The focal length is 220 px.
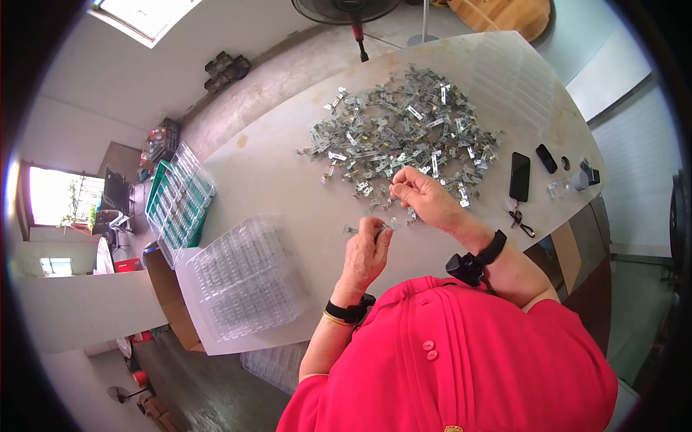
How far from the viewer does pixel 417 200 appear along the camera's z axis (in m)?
0.330

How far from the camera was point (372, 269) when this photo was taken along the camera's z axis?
378 mm

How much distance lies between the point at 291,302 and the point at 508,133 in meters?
0.899

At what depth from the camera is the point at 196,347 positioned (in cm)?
127.2

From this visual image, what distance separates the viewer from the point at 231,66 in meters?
1.657

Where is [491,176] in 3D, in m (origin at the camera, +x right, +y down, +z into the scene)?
(0.454, -0.153, 0.596)

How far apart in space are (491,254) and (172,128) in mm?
3127

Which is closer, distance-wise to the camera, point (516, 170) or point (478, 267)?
point (478, 267)

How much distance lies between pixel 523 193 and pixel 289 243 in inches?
32.49

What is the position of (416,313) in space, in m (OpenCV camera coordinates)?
(0.085, 0.115, 0.260)

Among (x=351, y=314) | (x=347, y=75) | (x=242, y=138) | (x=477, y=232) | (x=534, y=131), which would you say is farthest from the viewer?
(x=242, y=138)

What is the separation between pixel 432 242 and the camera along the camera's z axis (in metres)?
0.661

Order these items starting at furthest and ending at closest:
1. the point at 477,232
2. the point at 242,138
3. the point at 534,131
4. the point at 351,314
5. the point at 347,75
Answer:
1. the point at 242,138
2. the point at 347,75
3. the point at 534,131
4. the point at 351,314
5. the point at 477,232

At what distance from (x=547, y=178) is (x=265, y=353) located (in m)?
1.464

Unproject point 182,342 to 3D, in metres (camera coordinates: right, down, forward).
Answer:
(-1.416, 1.005, 1.281)

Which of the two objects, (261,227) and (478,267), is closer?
(478,267)

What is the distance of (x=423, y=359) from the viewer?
0.625 feet

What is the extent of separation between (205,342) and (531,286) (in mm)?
1253

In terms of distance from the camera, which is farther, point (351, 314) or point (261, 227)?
point (261, 227)

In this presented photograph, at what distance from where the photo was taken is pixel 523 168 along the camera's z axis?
1.876ft

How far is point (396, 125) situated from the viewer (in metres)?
0.688

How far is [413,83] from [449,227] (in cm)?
62.3

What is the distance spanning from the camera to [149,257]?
4.672ft
